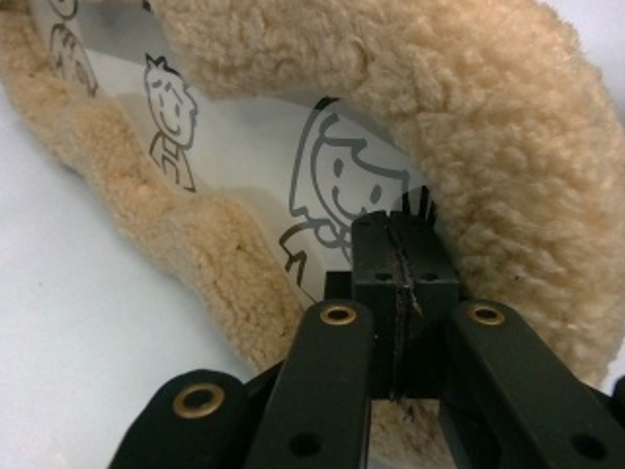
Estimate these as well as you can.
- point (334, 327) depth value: 71 mm
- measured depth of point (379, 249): 91 mm
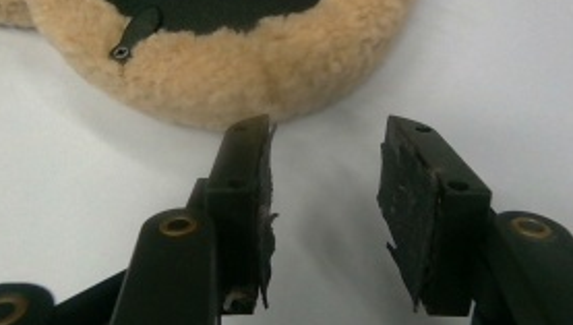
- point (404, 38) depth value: 156 mm
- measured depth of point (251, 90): 119 mm
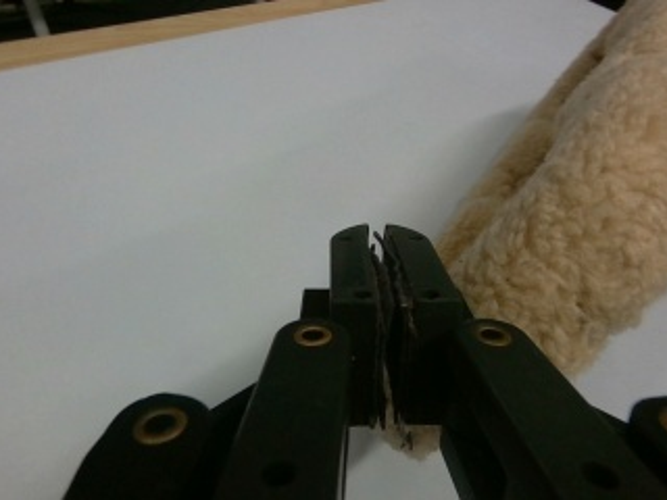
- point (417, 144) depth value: 293 mm
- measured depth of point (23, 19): 1403 mm
